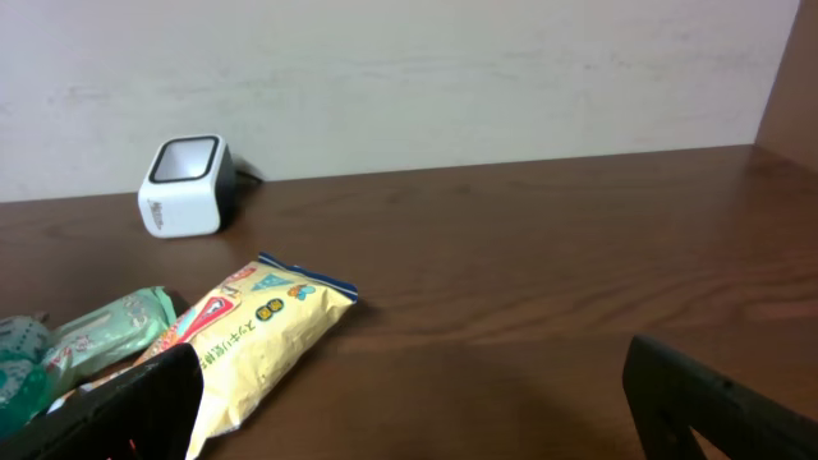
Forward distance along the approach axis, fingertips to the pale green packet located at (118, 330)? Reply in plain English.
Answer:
The approach-axis offset between the TCP and the pale green packet located at (118, 330) is 17.6 centimetres.
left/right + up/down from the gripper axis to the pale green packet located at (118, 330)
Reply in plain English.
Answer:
The sideways and vertical offset from the gripper's axis to the pale green packet located at (118, 330) is 21.7 centimetres left and 12.7 centimetres down.
